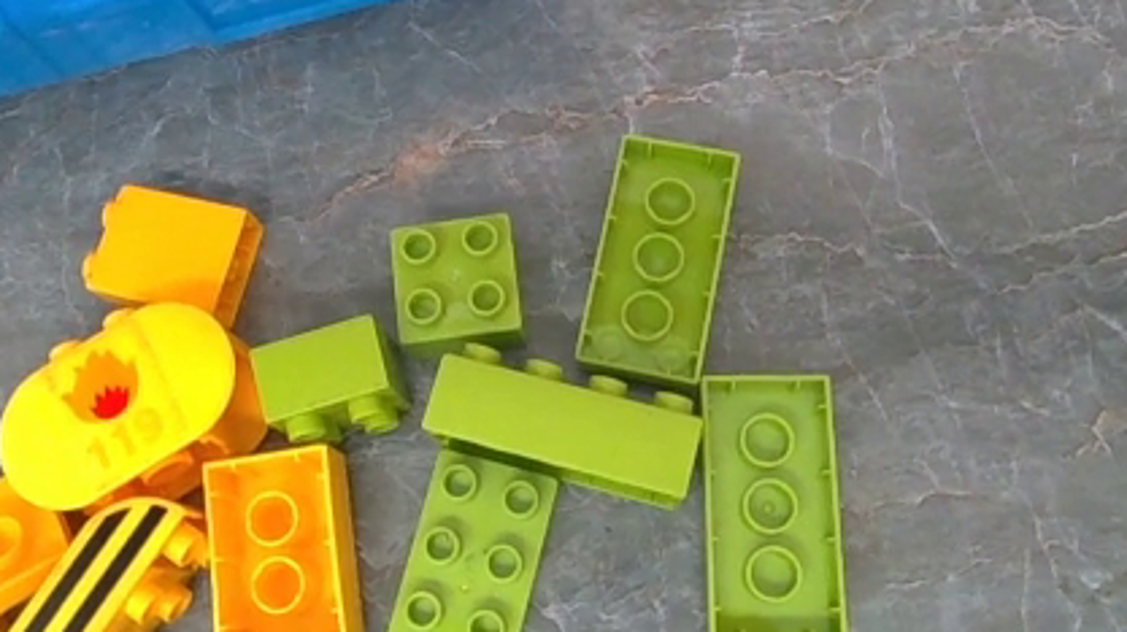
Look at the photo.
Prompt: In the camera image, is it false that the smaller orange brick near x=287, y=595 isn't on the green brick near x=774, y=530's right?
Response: no

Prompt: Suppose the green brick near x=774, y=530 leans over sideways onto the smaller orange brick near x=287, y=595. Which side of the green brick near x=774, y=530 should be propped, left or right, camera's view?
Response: left

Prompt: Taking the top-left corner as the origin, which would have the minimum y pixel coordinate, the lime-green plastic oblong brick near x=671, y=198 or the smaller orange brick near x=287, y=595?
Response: the lime-green plastic oblong brick

